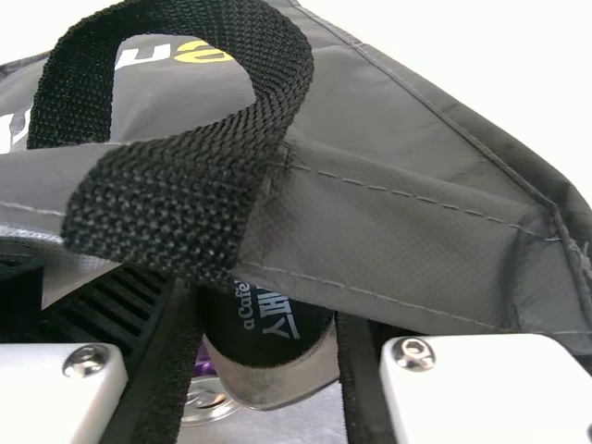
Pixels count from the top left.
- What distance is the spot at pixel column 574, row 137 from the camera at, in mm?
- 297 mm
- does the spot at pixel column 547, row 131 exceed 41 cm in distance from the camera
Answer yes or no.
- no
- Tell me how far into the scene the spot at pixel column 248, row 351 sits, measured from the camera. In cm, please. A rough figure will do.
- 10 cm
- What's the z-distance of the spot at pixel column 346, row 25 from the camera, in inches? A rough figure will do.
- 14 in
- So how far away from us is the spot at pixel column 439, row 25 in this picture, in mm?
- 302 mm
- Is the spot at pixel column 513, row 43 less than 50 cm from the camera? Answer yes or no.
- yes
